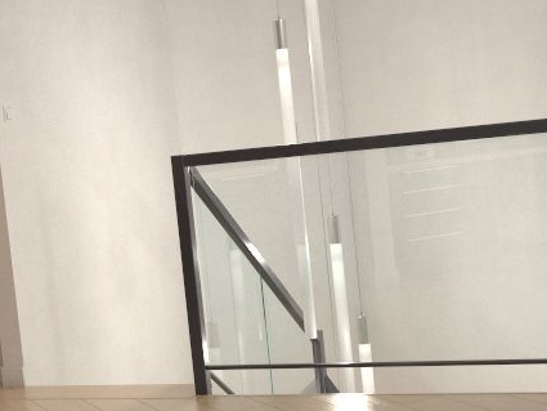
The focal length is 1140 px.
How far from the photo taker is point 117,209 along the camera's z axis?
6.32 m

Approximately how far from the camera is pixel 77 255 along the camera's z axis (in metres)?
5.81

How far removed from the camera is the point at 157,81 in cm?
701

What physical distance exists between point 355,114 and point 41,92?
2.73m

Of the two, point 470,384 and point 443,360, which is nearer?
point 443,360

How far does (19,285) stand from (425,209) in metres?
1.96

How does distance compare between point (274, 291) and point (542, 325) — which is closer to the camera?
point (542, 325)

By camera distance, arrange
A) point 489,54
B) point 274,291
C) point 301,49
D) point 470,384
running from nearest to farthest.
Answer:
point 274,291, point 489,54, point 470,384, point 301,49

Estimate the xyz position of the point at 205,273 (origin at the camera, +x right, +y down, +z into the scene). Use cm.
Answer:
(-28, 28, 471)

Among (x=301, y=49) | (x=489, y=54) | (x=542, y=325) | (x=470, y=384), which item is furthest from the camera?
(x=301, y=49)

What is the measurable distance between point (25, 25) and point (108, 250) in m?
1.36

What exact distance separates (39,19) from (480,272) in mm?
2566

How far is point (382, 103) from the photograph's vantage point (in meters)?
7.43

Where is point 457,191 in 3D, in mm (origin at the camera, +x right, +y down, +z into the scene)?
(682, -52, 4388)

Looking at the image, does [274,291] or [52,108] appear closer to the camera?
[274,291]

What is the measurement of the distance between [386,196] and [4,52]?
1.98 m

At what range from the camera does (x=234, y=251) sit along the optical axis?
467cm

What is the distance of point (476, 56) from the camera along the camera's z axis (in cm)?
656

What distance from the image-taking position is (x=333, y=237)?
4543mm

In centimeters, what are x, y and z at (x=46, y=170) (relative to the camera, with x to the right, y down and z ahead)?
(-112, -17, 556)

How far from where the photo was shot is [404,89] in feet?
23.6

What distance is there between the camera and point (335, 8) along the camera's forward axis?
7788mm

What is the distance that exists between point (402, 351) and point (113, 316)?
7.05 feet
